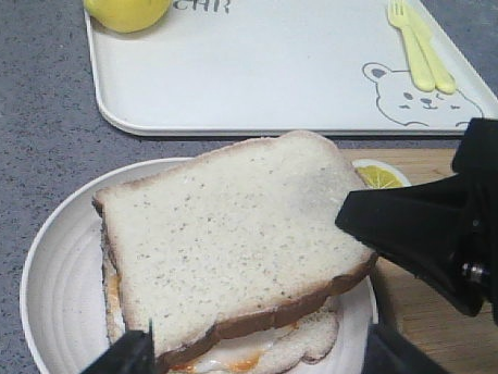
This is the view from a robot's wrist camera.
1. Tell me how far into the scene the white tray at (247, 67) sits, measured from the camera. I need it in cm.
47.9 cm
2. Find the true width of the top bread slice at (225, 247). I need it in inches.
4.6 in
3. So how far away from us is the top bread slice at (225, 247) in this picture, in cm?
26.7 cm
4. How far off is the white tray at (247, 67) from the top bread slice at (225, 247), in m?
0.264 m
